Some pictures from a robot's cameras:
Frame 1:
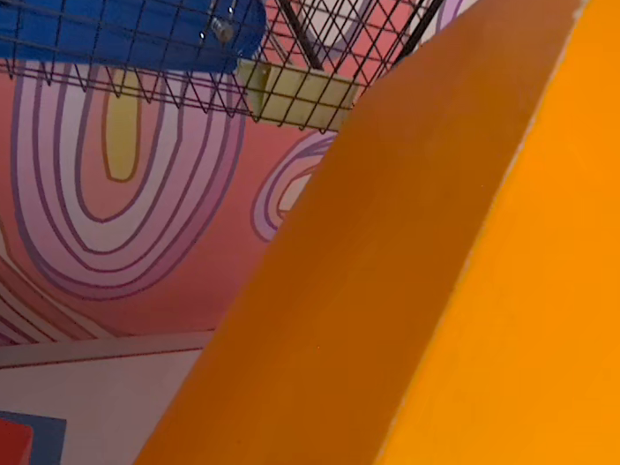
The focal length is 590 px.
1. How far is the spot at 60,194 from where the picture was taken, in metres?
Approx. 0.472 m
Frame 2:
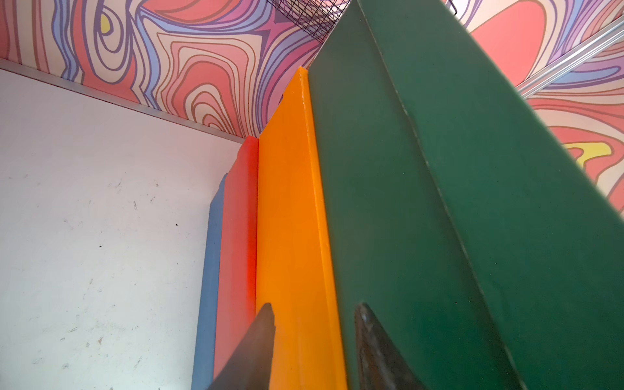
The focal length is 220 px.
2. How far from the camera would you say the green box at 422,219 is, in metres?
Approx. 0.104 m
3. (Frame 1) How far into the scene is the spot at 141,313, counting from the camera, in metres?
Approx. 0.592 m
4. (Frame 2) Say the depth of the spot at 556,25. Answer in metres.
Approx. 0.511 m
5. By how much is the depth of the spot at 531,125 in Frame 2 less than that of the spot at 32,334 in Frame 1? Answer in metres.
0.474 m
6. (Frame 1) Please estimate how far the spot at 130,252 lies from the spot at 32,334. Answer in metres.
Approx. 0.126 m
